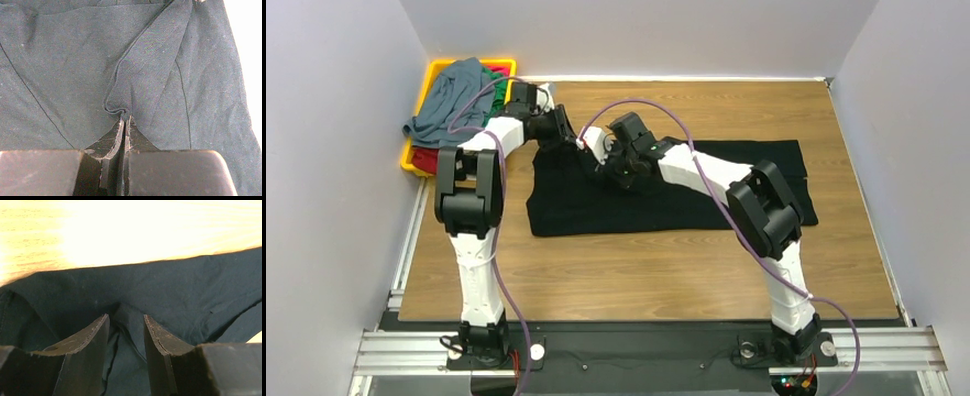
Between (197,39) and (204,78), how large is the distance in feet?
0.139

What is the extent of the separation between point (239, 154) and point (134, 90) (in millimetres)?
152

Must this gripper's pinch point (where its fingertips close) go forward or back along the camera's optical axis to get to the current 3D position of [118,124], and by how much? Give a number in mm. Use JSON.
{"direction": "back", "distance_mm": 30}

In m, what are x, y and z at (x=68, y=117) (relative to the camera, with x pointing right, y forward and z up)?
(-0.067, 0.169, -0.019)

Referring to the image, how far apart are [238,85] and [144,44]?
11.9cm

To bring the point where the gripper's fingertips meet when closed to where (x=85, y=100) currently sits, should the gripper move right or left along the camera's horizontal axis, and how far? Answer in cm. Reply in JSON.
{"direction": "left", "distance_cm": 4.3}

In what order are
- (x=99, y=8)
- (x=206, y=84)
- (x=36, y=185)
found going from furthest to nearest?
(x=206, y=84) > (x=99, y=8) > (x=36, y=185)

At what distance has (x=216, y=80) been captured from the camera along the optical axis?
17.7cm

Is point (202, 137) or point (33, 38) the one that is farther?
point (202, 137)

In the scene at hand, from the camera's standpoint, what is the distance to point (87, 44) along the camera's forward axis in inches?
6.21

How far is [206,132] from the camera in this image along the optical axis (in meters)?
0.186

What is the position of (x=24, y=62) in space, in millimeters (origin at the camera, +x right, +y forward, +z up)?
(-105, 156, 36)

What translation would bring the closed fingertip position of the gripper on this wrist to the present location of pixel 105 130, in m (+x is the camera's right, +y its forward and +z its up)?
(-0.022, 0.023, -0.014)

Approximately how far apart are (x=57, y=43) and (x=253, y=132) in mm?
244

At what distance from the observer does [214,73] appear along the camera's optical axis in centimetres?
17.7

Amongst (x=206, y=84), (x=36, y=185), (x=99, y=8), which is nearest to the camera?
(x=36, y=185)

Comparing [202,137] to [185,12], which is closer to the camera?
[185,12]

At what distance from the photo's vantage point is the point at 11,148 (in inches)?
6.62

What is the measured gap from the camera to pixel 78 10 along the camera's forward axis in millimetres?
156

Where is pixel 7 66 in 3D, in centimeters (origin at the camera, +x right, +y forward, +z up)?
(-12.2, 15.7, 3.2)

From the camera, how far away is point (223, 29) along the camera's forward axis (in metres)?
0.170

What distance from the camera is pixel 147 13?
0.157 m

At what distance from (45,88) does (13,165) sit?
149mm

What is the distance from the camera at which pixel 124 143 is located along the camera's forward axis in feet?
0.295

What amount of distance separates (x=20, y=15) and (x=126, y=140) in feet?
0.502

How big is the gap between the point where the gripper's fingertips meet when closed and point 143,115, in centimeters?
2.9

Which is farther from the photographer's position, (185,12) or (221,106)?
(221,106)
